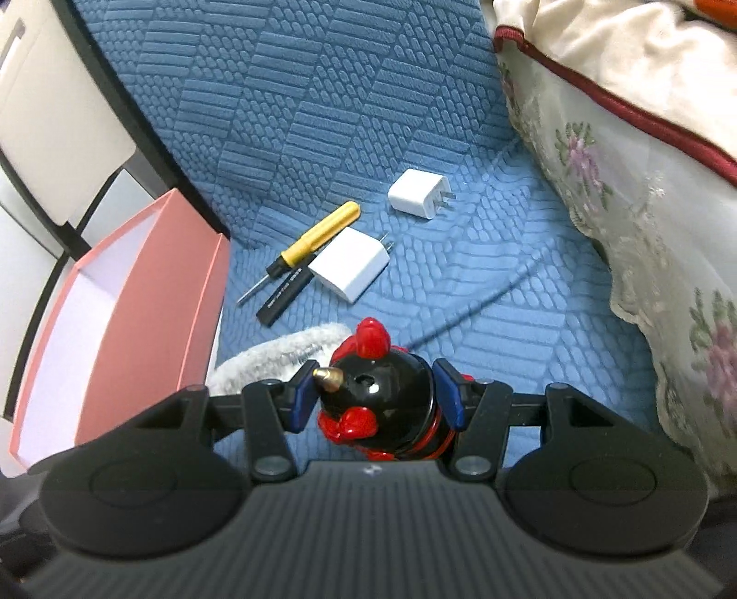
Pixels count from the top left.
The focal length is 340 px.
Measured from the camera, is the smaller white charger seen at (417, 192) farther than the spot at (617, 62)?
Yes.
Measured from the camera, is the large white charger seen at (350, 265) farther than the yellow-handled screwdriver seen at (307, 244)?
No.
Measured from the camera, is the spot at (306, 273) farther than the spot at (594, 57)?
Yes.
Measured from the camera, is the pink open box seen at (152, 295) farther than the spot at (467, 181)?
No.
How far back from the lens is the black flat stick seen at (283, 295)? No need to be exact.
About 302 millimetres.
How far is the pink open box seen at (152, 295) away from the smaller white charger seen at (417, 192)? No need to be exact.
About 258 millimetres.
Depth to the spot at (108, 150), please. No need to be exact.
About 280 millimetres.
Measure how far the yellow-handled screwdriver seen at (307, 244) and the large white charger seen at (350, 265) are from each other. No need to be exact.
About 74 millimetres.
